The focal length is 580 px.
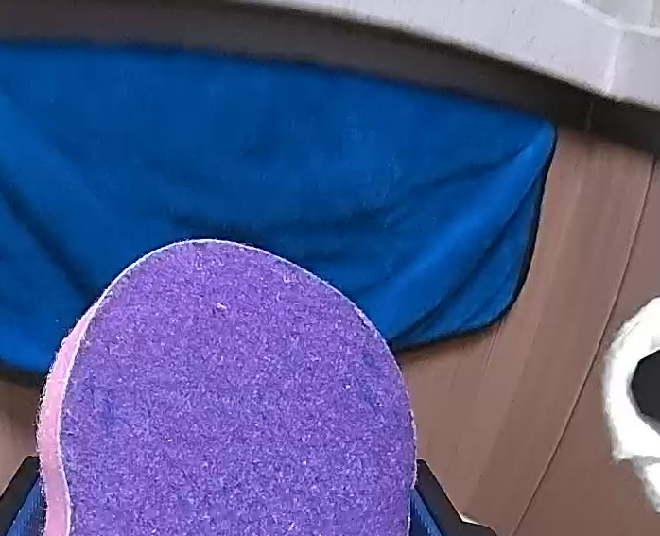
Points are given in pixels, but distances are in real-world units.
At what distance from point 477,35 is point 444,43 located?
21mm

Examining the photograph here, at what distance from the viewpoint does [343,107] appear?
0.29 metres

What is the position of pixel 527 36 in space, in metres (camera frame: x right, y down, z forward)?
(0.121, -0.136, 0.313)

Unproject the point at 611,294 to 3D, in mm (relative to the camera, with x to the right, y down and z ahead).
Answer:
(207, 16, 390)

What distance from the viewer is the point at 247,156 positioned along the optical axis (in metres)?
0.28

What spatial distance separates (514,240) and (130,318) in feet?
1.12

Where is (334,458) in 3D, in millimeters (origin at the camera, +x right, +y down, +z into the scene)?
(1, 31, 93)

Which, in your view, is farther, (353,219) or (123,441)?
(353,219)

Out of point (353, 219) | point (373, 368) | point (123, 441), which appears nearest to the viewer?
point (123, 441)

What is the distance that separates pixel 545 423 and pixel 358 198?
261 millimetres

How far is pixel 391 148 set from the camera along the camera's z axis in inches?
12.36

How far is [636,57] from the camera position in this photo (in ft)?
1.12

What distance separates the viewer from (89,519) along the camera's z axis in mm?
70

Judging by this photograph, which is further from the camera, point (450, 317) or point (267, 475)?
point (450, 317)

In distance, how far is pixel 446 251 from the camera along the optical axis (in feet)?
1.16

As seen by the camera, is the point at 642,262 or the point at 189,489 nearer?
the point at 189,489

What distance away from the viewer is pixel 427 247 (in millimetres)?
351

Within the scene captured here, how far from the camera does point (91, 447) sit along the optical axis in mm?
74

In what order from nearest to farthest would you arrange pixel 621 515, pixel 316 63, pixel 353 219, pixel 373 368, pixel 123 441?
1. pixel 123 441
2. pixel 373 368
3. pixel 316 63
4. pixel 353 219
5. pixel 621 515

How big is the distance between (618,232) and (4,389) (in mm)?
409

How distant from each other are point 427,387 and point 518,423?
0.376 feet

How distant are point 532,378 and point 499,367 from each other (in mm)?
36

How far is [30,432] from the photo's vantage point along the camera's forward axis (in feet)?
0.92
